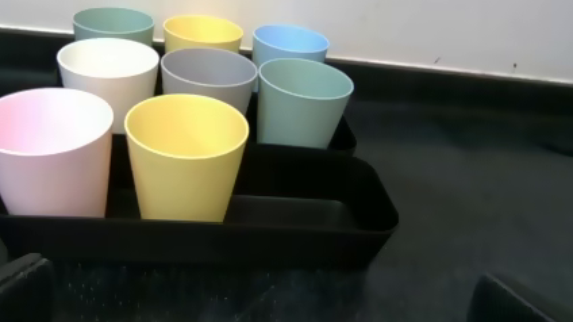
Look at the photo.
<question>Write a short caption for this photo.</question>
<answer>Pastel cups in black trays</answer>
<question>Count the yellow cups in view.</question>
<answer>There are two yellow cups.</answer>
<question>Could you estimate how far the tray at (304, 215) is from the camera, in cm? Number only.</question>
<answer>36.0</answer>
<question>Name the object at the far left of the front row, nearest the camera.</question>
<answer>It is a pink cup.</answer>
